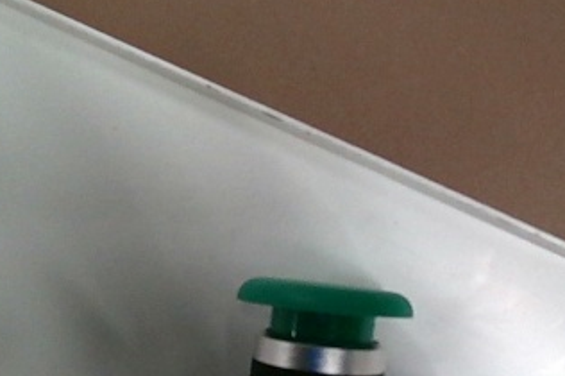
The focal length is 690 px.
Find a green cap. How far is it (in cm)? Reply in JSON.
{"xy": [315, 314], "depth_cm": 15.1}
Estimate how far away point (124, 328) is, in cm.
18.5
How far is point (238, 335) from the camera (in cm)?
18.2
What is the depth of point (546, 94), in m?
0.249
